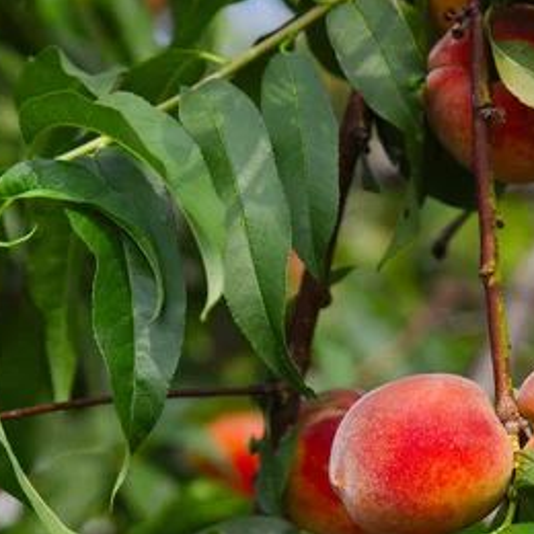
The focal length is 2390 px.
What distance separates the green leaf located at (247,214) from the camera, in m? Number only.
0.926

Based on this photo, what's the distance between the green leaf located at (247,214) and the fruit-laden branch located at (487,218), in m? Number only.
0.093

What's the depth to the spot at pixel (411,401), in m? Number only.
0.876

